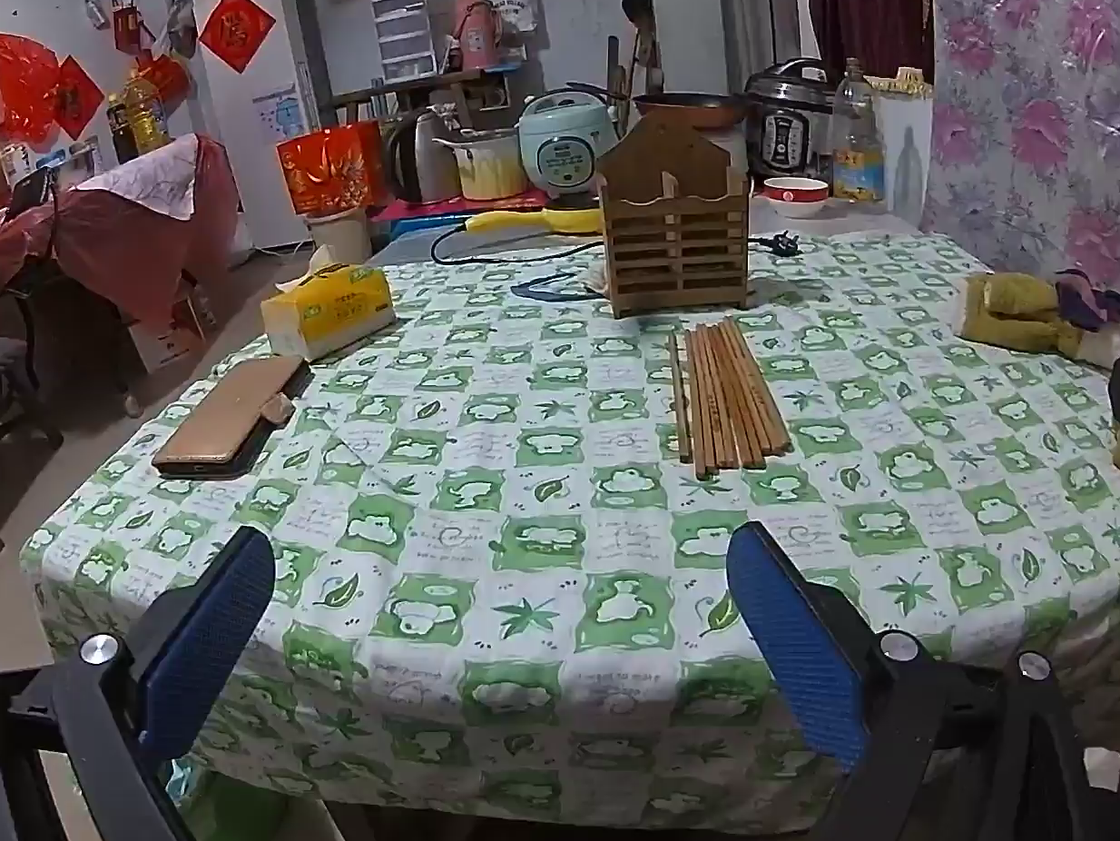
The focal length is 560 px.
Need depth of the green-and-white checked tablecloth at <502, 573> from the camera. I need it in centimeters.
26.8cm.
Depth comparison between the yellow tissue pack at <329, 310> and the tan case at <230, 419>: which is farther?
The yellow tissue pack.
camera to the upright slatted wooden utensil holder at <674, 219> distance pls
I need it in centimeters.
50.4cm.
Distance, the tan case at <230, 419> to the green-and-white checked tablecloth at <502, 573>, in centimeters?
27.4cm.
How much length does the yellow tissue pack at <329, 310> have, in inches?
5.5in.
